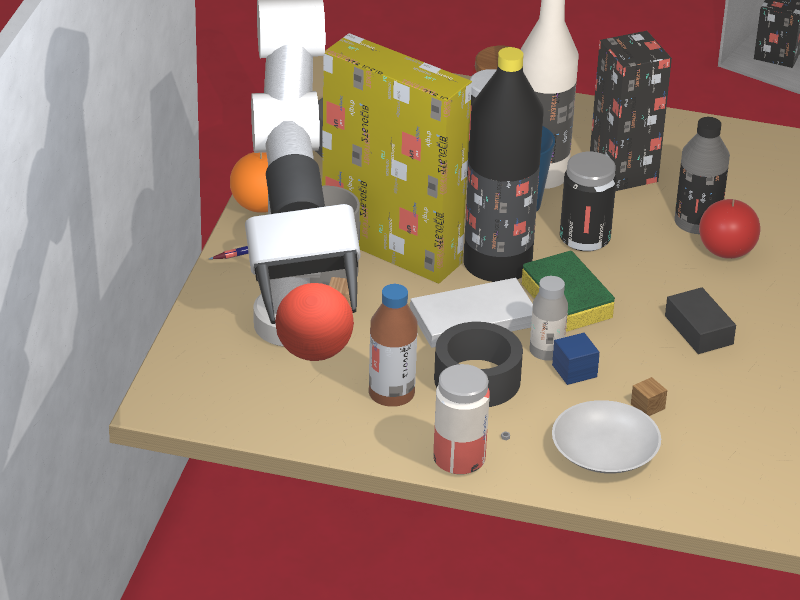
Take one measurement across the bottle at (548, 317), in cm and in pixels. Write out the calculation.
Real span ≈ 4.1 cm
Edges: (532, 316), (566, 319)
Apparent span = √((566 − 532)² + (319 − 316)²) = 34 px
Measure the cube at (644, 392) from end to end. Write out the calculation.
Real span ≈ 4.6 cm
Edges: (633, 386), (665, 405)
Apparent span = √((665 − 633)² + (405 − 386)²) = 37 px
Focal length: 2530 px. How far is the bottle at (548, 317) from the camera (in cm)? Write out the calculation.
Distance = focal length × real span ÷ apparent span = 2530 × 4.1 ÷ 34 = 305.1 cm
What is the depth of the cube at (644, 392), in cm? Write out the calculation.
Distance = focal length × real span ÷ apparent span = 2530 × 4.6 ÷ 37 = 314.5 cm
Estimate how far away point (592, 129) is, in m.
3.36
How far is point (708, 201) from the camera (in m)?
3.24
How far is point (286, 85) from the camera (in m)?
2.78
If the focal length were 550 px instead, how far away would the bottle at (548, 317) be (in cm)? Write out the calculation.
Distance = focal length × real span ÷ apparent span = 550 × 4.1 ÷ 34 = 66.3 cm
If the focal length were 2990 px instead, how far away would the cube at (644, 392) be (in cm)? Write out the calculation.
Distance = focal length × real span ÷ apparent span = 2990 × 4.6 ÷ 37 = 371.7 cm
